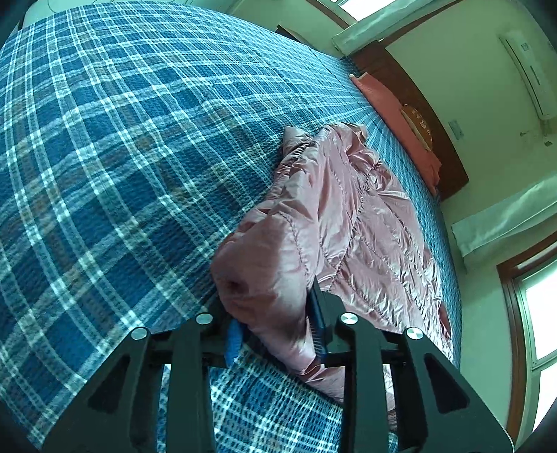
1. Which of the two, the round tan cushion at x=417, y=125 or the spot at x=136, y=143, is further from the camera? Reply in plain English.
The round tan cushion at x=417, y=125 is further.
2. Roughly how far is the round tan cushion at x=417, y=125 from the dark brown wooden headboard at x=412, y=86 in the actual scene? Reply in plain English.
Approximately 45.1 cm.
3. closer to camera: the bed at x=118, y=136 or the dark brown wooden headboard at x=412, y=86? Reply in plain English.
The bed sits closer.
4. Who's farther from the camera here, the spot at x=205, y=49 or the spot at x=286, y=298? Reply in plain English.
Looks like the spot at x=205, y=49.
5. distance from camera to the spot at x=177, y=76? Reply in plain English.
Roughly 19.4 cm.
